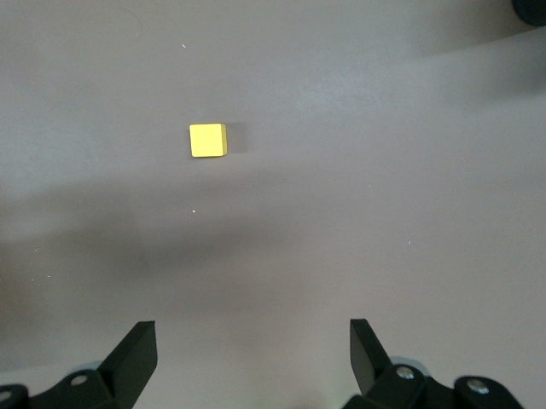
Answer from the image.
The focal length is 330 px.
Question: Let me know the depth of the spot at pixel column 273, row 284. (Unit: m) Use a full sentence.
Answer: The photo places the spot at pixel column 273, row 284 at a depth of 0.618 m.

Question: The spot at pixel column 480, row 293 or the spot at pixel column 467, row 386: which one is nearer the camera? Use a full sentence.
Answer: Weighing the spot at pixel column 480, row 293 against the spot at pixel column 467, row 386 for camera distance, the nearer is the spot at pixel column 467, row 386.

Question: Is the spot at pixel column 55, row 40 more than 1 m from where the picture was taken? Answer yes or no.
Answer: No.

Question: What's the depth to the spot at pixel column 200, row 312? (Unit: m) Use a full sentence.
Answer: The distance between the lens and the spot at pixel column 200, row 312 is 0.637 m.

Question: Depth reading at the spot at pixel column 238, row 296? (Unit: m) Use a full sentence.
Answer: Along the camera's viewing axis, the spot at pixel column 238, row 296 is 0.627 m out.

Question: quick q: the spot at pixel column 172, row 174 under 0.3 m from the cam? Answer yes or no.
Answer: No.

